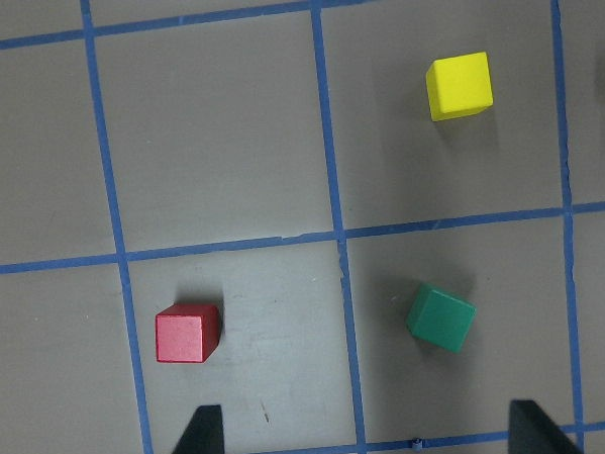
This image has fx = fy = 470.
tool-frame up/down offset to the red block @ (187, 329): Down 60 millimetres.
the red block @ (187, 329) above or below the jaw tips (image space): Above.
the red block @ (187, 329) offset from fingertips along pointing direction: 296 millimetres.
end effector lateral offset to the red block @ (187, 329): Left 152 millimetres.
